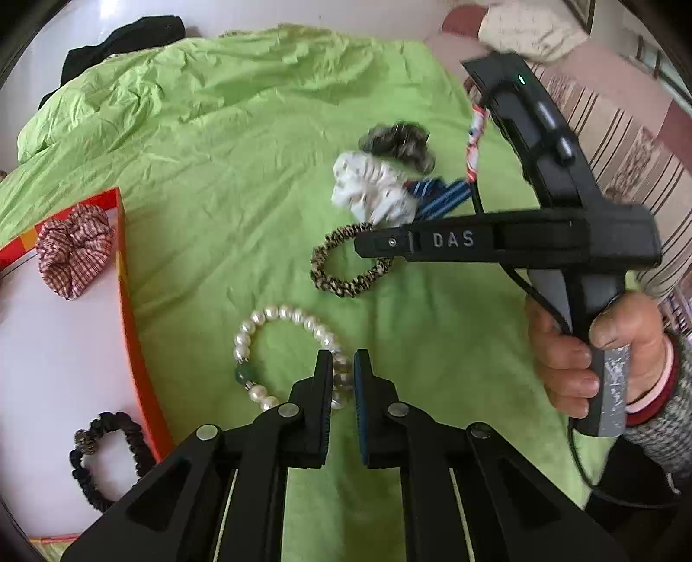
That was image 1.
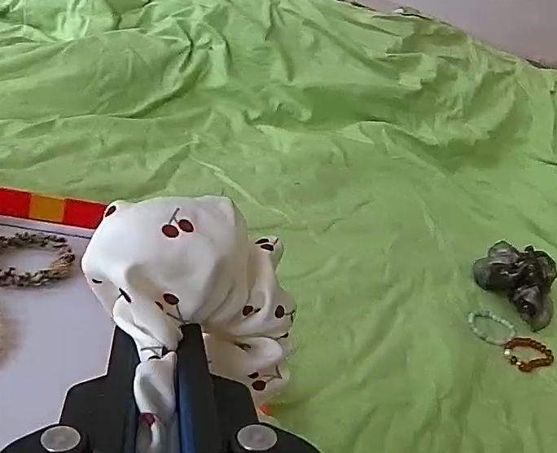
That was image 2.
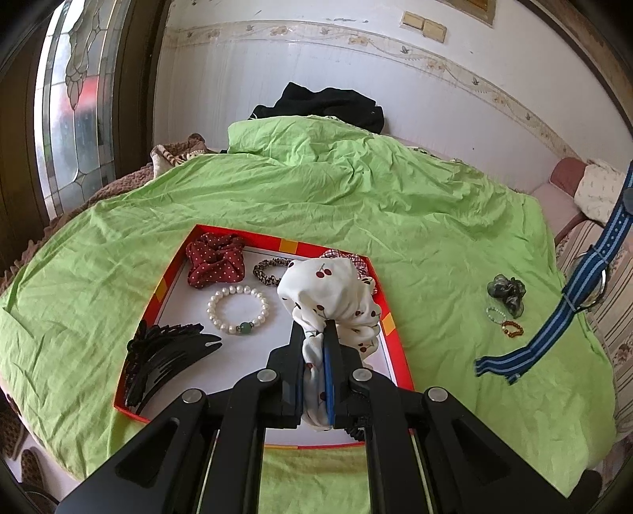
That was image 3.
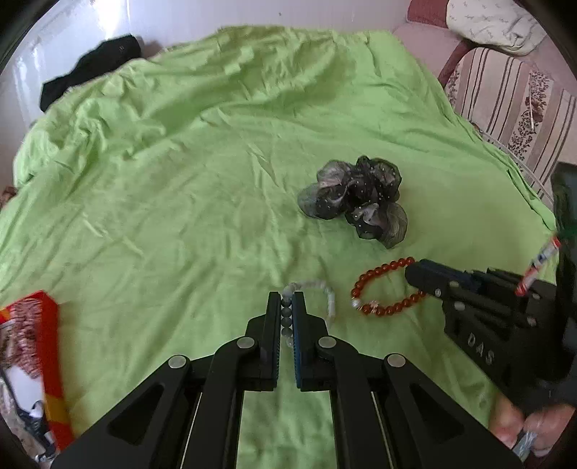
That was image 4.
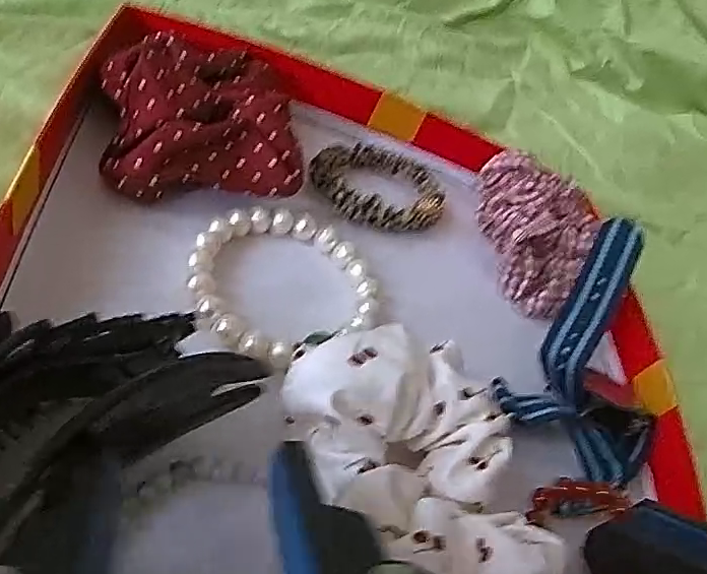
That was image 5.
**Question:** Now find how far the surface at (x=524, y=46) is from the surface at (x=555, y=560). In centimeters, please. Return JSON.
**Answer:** {"result_cm": 50}

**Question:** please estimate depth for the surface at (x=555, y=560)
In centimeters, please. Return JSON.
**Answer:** {"result_cm": 14}

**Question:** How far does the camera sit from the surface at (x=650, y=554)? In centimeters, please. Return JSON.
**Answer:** {"result_cm": 15}

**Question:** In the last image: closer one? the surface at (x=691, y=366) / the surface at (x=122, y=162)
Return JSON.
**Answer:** {"result": "surface at (x=122, y=162)"}

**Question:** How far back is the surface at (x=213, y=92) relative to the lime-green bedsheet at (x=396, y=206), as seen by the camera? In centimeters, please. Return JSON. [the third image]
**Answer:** {"result_cm": 17}

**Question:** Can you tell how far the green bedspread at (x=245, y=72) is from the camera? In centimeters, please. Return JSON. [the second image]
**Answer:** {"result_cm": 61}

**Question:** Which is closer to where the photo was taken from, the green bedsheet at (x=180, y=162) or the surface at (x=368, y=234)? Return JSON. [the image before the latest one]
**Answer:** {"result": "surface at (x=368, y=234)"}

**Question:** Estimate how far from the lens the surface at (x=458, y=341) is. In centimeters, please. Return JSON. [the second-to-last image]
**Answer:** {"result_cm": 8}

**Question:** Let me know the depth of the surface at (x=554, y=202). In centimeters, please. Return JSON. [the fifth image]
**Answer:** {"result_cm": 29}

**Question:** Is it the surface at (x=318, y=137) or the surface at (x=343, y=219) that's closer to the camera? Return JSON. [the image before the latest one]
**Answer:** {"result": "surface at (x=343, y=219)"}

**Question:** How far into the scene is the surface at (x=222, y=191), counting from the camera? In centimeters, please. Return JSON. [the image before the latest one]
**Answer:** {"result_cm": 23}

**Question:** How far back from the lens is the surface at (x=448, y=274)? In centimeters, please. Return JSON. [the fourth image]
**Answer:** {"result_cm": 12}

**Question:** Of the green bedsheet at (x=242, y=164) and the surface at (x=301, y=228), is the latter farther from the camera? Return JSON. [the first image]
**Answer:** {"result": false}

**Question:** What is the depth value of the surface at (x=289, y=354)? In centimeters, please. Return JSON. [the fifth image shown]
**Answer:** {"result_cm": 18}

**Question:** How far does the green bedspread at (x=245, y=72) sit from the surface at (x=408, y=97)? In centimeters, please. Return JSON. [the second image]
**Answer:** {"result_cm": 23}

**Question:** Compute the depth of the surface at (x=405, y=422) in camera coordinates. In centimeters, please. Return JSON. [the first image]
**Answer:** {"result_cm": 7}

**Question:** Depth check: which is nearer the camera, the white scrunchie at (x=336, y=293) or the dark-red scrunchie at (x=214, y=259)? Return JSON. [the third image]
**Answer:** {"result": "white scrunchie"}

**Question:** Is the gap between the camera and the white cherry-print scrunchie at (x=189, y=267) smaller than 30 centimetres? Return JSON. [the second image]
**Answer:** {"result": true}

